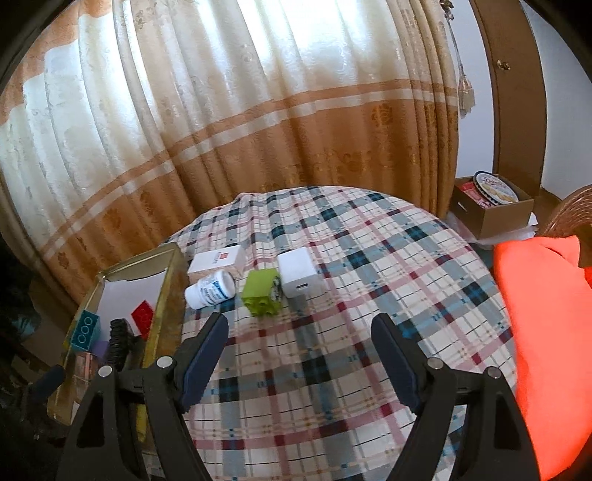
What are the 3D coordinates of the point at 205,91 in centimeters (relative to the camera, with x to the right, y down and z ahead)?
(-22.8, -40.3, 41.9)

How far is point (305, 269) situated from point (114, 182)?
747 mm

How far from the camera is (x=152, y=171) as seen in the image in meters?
0.544

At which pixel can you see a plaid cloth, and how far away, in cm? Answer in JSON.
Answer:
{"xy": [333, 352], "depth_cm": 18.1}

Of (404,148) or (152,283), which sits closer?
(152,283)

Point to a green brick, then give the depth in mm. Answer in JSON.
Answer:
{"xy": [263, 292], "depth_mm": 214}

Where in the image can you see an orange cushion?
(548, 333)

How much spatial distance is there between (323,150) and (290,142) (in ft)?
0.320

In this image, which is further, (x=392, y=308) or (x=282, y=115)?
(x=282, y=115)

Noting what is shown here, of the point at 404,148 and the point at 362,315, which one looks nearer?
the point at 362,315

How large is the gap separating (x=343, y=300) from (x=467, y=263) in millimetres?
142

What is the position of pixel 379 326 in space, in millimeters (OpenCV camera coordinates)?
(39, 35, 101)

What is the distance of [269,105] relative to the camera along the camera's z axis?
0.452m

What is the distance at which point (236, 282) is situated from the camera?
0.283 meters

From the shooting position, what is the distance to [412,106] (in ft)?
1.658

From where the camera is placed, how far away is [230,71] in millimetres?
405

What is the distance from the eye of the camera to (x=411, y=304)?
0.186m

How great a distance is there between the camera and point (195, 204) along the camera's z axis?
2.029 ft

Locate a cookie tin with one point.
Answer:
(496,200)

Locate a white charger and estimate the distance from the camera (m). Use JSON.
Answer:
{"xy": [298, 278], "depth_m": 0.231}

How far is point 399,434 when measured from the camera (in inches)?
4.21

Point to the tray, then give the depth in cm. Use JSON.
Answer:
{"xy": [163, 296], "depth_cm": 22.2}

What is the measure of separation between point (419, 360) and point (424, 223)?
0.234 m
